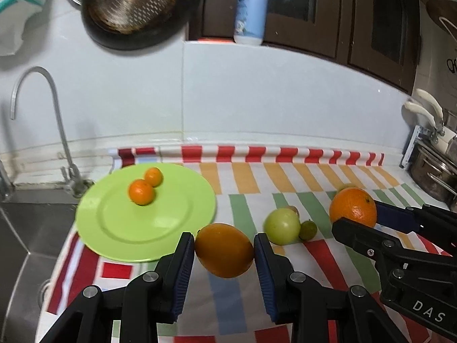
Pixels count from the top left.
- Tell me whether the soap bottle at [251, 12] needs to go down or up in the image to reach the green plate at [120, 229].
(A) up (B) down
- (B)
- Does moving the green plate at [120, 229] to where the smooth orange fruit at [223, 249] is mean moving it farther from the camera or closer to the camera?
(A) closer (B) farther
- (A)
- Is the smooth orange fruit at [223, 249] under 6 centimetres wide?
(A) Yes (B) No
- (A)
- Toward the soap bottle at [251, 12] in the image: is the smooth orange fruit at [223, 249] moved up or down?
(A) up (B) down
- (A)
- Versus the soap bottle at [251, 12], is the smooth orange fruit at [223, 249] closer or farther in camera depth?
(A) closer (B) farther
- (A)
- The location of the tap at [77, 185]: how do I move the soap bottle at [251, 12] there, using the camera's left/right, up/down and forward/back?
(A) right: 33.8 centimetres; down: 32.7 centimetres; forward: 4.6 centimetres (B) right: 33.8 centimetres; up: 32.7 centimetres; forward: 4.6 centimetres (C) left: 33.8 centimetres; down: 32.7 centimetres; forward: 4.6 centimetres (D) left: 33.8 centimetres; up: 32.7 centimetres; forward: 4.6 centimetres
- (C)
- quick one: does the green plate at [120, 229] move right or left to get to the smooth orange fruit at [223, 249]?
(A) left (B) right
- (B)
